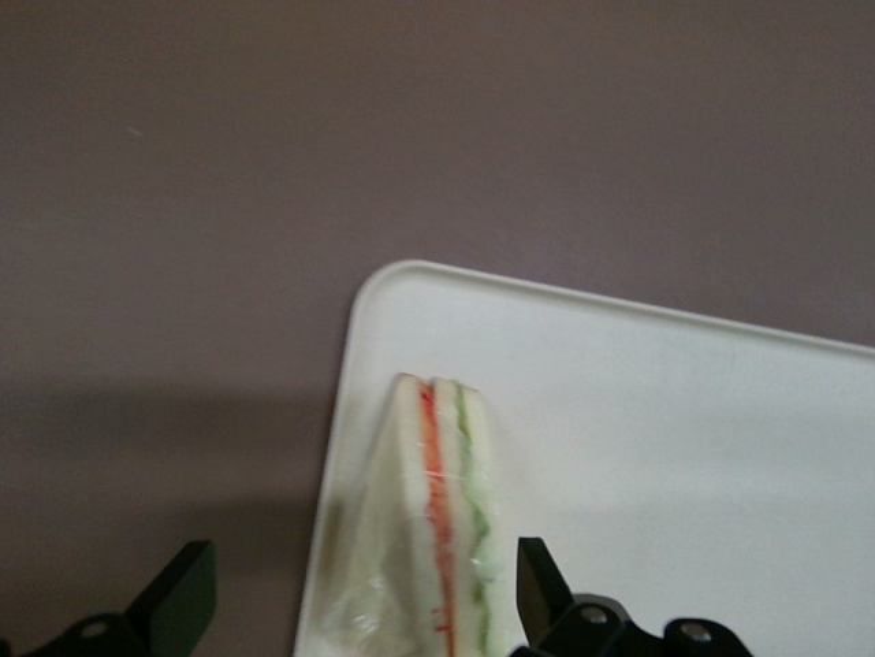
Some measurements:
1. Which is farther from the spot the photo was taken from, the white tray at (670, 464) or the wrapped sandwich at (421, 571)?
The white tray.
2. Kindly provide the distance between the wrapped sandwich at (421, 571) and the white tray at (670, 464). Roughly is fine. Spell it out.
One hundred eighty millimetres.
